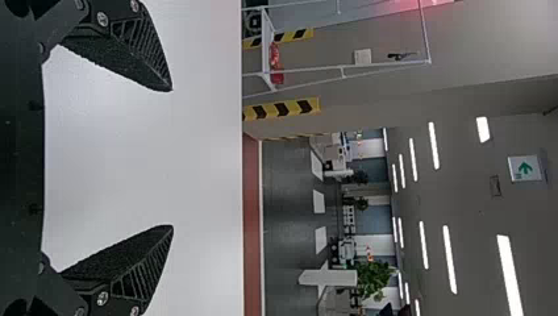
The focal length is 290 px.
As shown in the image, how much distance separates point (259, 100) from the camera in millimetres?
2346

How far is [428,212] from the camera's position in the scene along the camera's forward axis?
7207mm

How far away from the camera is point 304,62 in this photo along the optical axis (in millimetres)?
2320

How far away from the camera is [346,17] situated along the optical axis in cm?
229.4

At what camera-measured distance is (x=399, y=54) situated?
2051 millimetres

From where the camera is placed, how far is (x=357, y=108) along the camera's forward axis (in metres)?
2.28

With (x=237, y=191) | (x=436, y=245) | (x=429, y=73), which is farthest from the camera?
(x=436, y=245)

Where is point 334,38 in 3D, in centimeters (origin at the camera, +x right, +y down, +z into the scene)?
(41.7, -95.2, 229.8)

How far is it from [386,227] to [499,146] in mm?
8814

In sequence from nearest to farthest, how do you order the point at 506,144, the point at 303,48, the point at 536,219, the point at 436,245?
the point at 303,48 → the point at 536,219 → the point at 506,144 → the point at 436,245

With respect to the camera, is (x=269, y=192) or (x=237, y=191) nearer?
(x=237, y=191)

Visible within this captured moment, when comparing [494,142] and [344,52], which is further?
[494,142]

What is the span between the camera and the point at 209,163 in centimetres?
49.2

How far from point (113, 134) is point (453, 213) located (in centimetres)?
611.1

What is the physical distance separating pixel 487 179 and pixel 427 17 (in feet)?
8.59

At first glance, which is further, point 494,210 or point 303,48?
point 494,210

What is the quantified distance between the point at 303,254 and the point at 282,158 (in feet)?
6.23

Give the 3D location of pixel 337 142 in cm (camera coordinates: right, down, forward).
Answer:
(164.6, -42.3, 867.7)

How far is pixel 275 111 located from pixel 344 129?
831mm

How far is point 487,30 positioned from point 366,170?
34.111 feet

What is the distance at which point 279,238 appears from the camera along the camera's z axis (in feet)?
12.46

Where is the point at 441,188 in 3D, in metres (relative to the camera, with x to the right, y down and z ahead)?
(3.308, 0.672, 5.938)

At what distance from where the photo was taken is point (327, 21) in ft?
7.70
